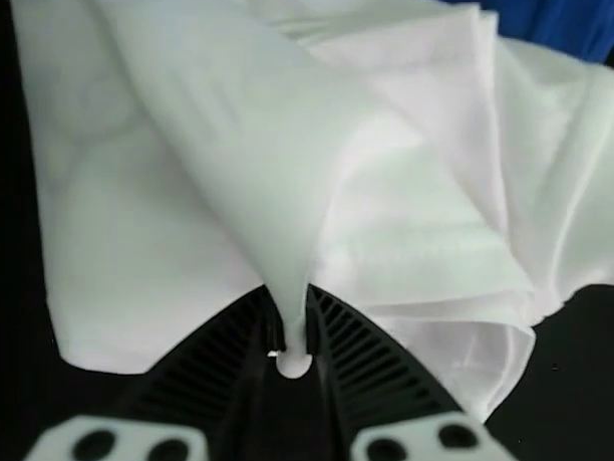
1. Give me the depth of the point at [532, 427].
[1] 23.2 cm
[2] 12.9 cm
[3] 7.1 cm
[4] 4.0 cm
[1]
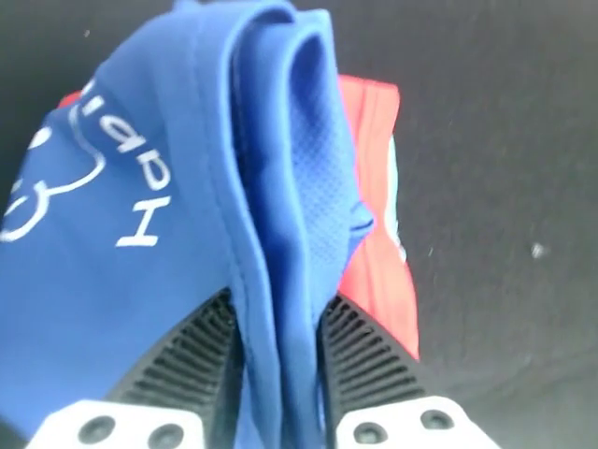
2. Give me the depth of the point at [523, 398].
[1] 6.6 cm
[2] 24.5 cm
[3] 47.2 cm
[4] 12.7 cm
[2]
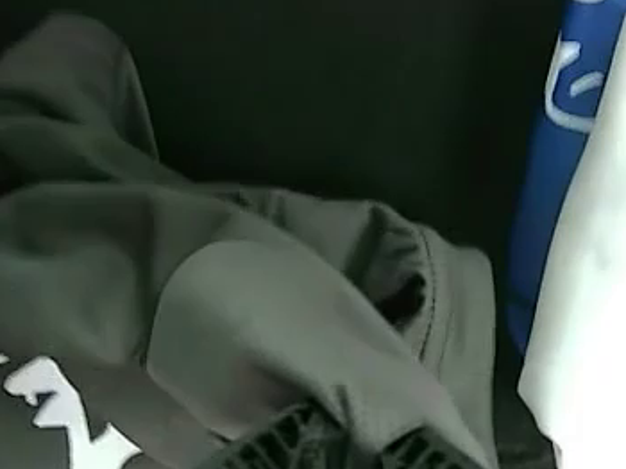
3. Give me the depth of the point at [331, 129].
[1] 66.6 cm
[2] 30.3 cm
[2]
